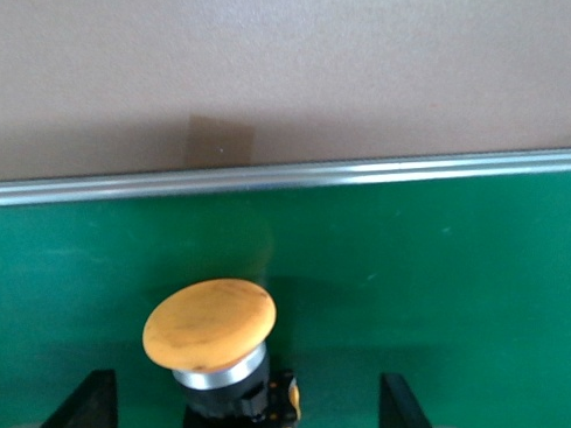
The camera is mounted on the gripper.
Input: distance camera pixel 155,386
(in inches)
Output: 6.2 inches.
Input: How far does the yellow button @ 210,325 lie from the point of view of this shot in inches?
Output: 5.4 inches.
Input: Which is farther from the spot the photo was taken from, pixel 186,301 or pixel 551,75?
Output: Pixel 551,75.
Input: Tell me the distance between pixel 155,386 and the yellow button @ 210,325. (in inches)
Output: 1.6 inches.
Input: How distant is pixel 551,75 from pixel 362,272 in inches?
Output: 5.1 inches.
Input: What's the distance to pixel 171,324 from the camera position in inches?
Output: 5.5 inches.
